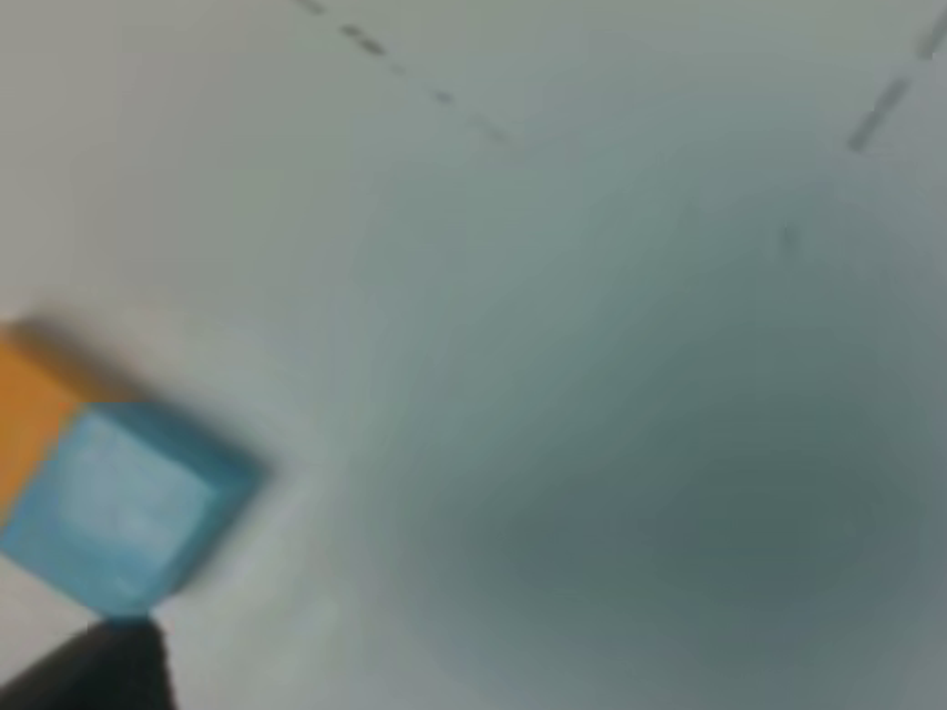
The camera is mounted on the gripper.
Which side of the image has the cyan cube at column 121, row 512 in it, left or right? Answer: left
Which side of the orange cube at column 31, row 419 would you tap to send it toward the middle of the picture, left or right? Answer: left
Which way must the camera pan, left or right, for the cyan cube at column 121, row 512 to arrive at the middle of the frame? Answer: left
